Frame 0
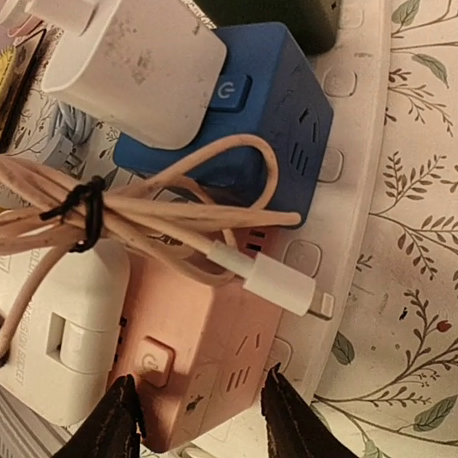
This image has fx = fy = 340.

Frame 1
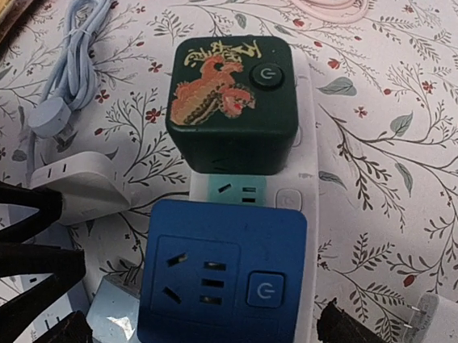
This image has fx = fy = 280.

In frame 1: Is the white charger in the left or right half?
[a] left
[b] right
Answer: [b] right
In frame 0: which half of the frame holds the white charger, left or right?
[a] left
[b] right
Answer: [a] left
